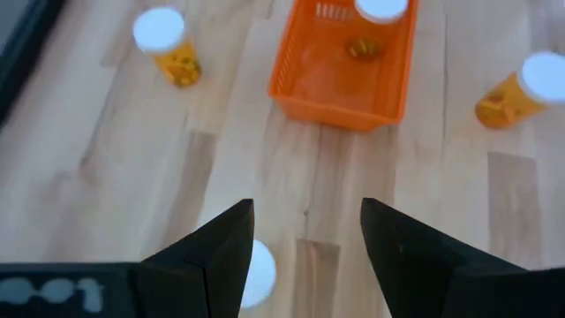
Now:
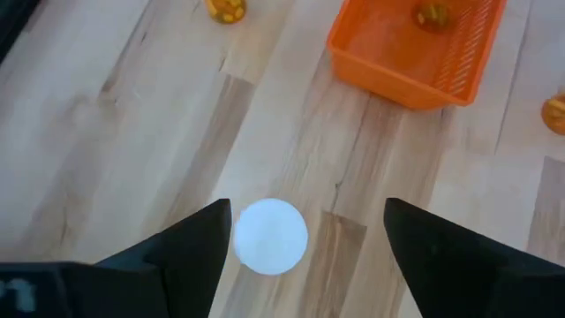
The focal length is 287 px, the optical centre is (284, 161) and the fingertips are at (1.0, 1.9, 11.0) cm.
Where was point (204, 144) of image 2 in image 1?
[179, 195]
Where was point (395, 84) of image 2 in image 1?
[336, 115]
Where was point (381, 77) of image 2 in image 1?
[324, 112]
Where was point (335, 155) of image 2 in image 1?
[299, 184]
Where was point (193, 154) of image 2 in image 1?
[171, 205]
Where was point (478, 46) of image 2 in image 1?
[399, 70]
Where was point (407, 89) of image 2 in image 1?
[348, 118]
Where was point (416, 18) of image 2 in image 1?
[349, 53]
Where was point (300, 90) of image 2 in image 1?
[258, 132]
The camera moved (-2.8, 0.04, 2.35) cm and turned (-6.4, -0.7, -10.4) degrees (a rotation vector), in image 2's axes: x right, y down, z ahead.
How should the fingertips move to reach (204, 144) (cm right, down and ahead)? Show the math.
In image 1: (179, 195)
Lens distortion: small
Without the rotation = (179, 195) rotated by (6.4, 0.7, 10.4) degrees = (182, 144)
Disparity in x = 182 − 204 = -22 px
Pixels from centre = 182 − 284 = -102 px
Depth = (focal length × move right − pixels from centre × move ahead) / disparity = (287 × (-2.8) − (-102) × 2.35) / (-22) = (-803.6 − (-239.7)) / (-22) = -563.9 / (-22) = 25.6 cm
Right of the camera = (x − centre x) × depth / focal length = (204 − 284) × 25.6 / 287 = -7.1 cm
Down from the camera = (y − centre y) × depth / focal length = (144 − 161) × 25.6 / 287 = -1.5 cm
From the fingertips = (right, down, depth) − fingertips = (-7.1, -1.5, 25.6) − (1.0, 1.9, 11.0) = (-8.1, -3.4, 14.6) cm
Between the fingers? no
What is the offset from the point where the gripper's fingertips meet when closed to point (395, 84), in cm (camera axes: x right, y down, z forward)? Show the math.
In image 1: (336, 115)
Lens distortion: small
Without the rotation = (336, 115) rotated by (6.4, 0.7, 10.4) degrees = (351, 92)
Disparity in x = 351 − 395 = -44 px
Pixels from centre = 351 − 284 = 67 px
Depth = (focal length × move right − pixels from centre × move ahead) / disparity = (287 × (-2.8) − 67 × 2.35) / (-44) = (-803.6 − 157.45) / (-44) = -961.05 / (-44) = 21.8 cm
Right of the camera = (x − centre x) × depth / focal length = (395 − 284) × 21.8 / 287 = 8.4 cm
Down from the camera = (y − centre y) × depth / focal length = (84 − 161) × 21.8 / 287 = -5.8 cm
From the fingertips = (right, down, depth) − fingertips = (8.4, -5.8, 21.8) − (1.0, 1.9, 11.0) = (7.4, -7.7, 10.8) cm
Between the fingers? no
